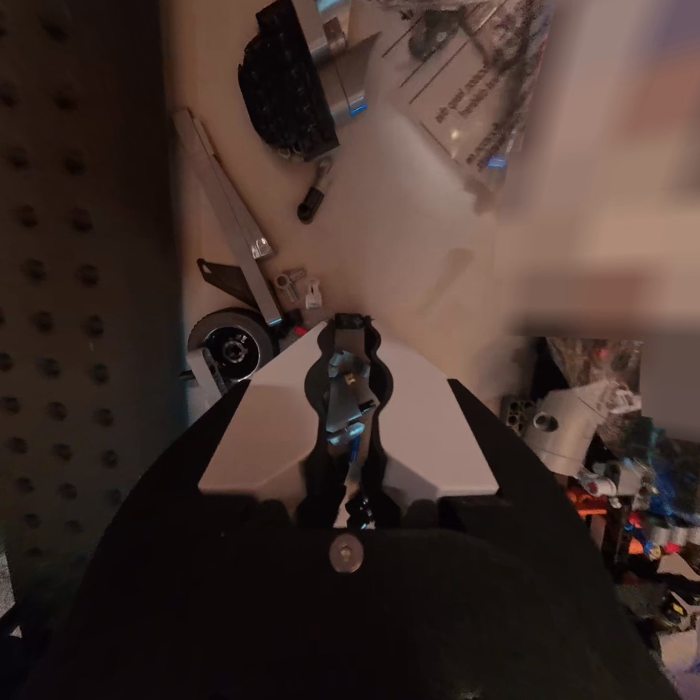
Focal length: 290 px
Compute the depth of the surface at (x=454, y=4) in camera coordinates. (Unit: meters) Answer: Approximately 0.122 meters.
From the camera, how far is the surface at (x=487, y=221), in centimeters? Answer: The depth is 15.0 centimeters.
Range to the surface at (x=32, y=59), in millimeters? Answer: Somewhere near 111 millimeters.
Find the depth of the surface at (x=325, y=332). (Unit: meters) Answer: Around 0.124 meters.
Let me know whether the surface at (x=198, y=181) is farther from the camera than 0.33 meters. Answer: No
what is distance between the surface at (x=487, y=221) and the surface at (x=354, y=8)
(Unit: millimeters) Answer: About 110 millimeters.
